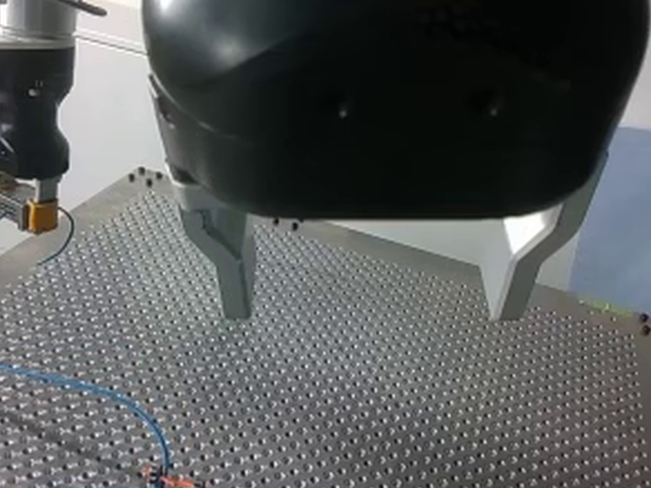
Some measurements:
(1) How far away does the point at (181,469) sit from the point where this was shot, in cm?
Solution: 59.5cm
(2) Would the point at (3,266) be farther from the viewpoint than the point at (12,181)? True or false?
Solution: True
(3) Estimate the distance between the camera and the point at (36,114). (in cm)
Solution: 60.1cm
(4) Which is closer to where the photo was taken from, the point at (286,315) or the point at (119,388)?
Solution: The point at (119,388)
